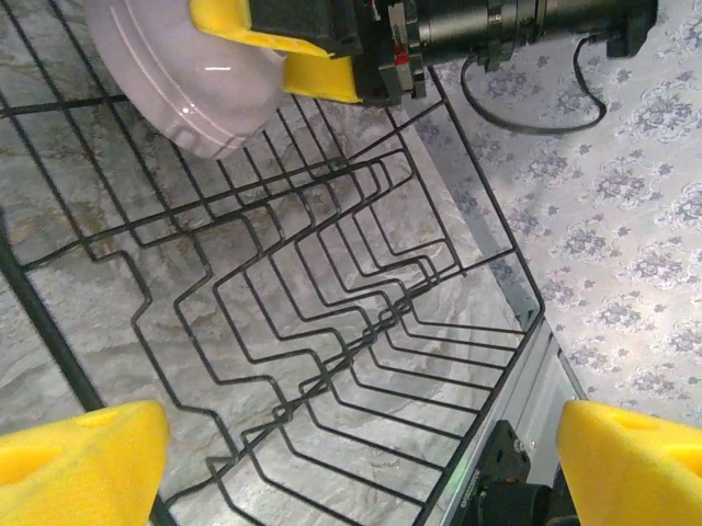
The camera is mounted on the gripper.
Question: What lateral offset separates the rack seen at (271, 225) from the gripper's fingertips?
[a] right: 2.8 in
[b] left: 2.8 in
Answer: [b]

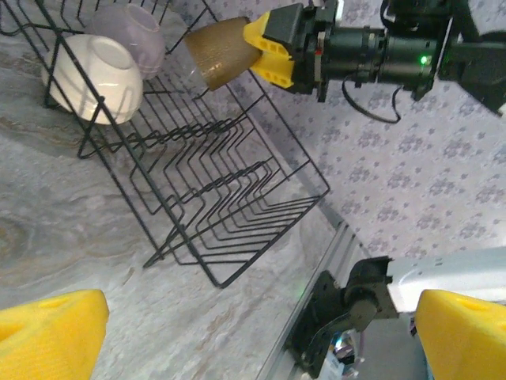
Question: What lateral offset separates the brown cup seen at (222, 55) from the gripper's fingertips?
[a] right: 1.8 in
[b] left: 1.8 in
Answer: [b]

